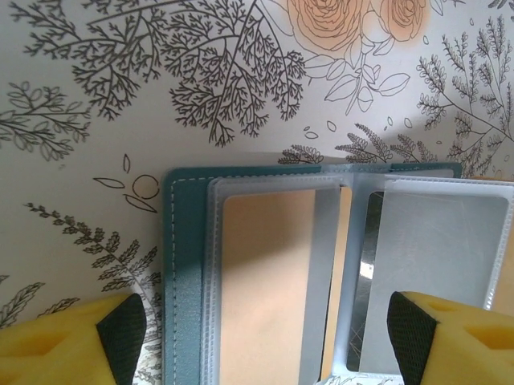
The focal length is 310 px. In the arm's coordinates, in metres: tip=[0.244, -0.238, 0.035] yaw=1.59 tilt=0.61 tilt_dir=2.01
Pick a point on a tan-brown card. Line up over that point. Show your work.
Tan-brown card: pixel (265, 281)
Going straight down, the gripper lands at: (245, 289)
Offset right in the image ~ 0.008 m
Offset up in the image ~ 0.001 m
Image right, in the arm's axes = (cos(yaw), sin(yaw)) = (cos(1.59), sin(1.59)) = (-0.019, 1.000)
Image up, in the arm's axes = (-sin(yaw), cos(yaw)) = (-1.000, -0.019)
Move = offset right * image right + offset up * image up = 0.008 * (-0.019, 1.000) + 0.001 * (-1.000, -0.019) = (-0.001, 0.008) m
New position = tip + move = (0.244, -0.238) + (-0.001, 0.008) = (0.243, -0.230) m
Length of the move = sqrt((-0.001)**2 + 0.008**2) = 0.008 m
Already lined up (within 0.02 m)? 0.008 < 0.02, so yes
